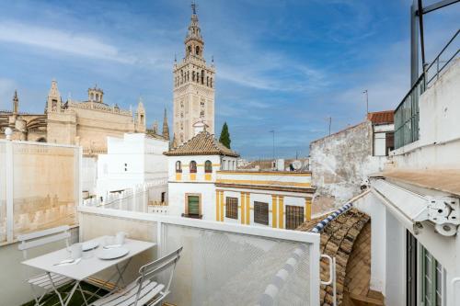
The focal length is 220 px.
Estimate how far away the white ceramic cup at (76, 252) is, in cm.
340.0
